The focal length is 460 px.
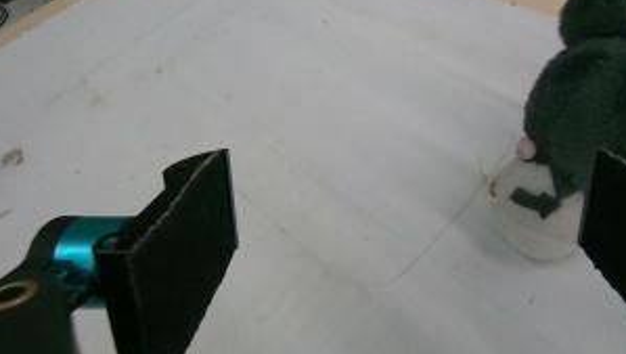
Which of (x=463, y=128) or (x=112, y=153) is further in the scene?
(x=112, y=153)

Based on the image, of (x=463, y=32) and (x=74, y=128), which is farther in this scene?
(x=74, y=128)

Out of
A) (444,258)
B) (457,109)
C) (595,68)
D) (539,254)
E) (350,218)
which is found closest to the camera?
(595,68)

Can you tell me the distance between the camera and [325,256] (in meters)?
0.246

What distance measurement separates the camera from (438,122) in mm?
281

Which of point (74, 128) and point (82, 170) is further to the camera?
point (74, 128)

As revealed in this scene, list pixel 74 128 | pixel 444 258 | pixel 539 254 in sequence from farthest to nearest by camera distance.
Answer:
1. pixel 74 128
2. pixel 444 258
3. pixel 539 254

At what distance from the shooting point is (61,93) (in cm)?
40.5

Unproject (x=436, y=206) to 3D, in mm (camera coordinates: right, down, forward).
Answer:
(69, 16, 247)

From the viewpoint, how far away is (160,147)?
0.331 meters

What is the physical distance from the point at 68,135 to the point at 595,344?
1.224 ft

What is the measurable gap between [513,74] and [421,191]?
10.9 centimetres

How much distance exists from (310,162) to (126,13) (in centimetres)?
29.5

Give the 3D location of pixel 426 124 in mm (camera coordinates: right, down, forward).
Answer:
(72, -33, 282)

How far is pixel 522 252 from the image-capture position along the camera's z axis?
8.64 inches

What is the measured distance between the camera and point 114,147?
0.345 m

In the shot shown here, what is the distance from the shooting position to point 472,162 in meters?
0.258

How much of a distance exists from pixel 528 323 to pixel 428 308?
46 mm

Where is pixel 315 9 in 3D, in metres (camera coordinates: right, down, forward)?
(0.002, -0.142, 0.382)

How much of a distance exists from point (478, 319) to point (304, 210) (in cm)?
11.1

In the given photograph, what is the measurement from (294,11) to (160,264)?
0.351 m

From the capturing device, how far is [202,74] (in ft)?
1.211

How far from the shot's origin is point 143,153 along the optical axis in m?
0.332
